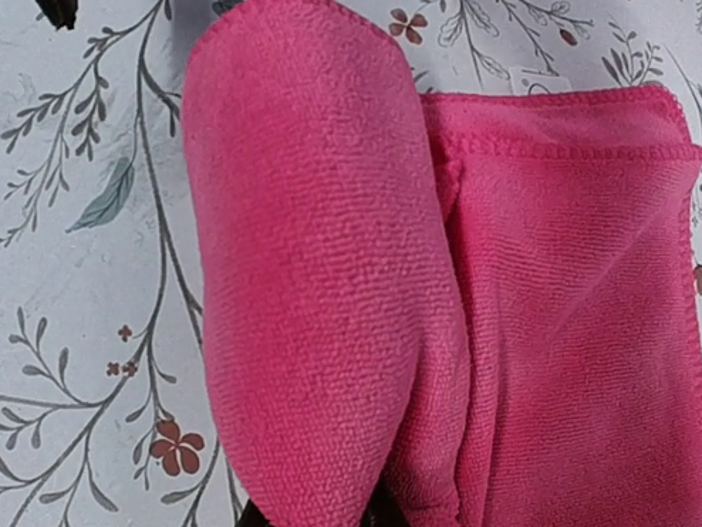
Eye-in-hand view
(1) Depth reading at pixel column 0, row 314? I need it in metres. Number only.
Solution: 0.114
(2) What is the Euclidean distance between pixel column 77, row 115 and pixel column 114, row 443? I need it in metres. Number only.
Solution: 0.097
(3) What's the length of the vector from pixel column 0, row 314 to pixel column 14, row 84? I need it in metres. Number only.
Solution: 0.075
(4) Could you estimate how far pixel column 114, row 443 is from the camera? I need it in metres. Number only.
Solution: 0.115
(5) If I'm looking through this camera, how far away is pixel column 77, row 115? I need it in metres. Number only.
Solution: 0.125
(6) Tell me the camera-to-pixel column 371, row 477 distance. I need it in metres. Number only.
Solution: 0.072
